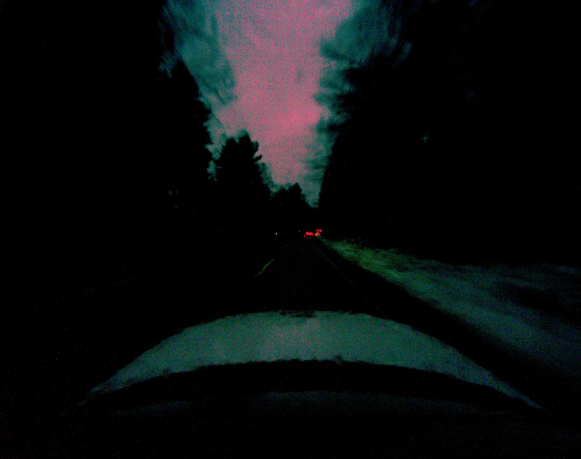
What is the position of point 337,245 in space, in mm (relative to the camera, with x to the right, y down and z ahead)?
(4026, 1617, 20556)

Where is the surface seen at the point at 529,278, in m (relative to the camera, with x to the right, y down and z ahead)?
(4.74, 1.00, 4.39)

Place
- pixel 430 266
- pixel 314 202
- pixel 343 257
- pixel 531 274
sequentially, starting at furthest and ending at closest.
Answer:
pixel 314 202
pixel 343 257
pixel 430 266
pixel 531 274

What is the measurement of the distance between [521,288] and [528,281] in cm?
22

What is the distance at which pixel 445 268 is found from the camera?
7399mm

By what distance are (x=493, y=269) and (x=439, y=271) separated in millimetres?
1678

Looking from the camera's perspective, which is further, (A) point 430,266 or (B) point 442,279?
(A) point 430,266

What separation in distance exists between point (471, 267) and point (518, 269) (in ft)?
5.92

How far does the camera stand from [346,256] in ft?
39.1

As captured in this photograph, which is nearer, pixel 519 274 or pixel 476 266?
pixel 519 274

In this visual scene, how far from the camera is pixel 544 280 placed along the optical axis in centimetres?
406

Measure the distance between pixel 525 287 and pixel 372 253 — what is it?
896 cm

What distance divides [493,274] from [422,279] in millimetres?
1630

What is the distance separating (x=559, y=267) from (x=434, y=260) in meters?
4.52

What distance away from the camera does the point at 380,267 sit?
26.5ft

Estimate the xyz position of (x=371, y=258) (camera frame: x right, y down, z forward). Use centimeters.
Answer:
(410, 160, 1163)

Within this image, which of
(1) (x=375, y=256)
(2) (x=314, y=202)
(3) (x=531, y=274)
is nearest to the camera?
(3) (x=531, y=274)

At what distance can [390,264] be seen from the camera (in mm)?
9388

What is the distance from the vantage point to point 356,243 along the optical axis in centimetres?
1904

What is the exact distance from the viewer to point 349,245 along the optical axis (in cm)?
1929

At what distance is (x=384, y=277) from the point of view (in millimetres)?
6892

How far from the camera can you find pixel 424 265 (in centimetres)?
845

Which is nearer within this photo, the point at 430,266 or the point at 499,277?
the point at 499,277
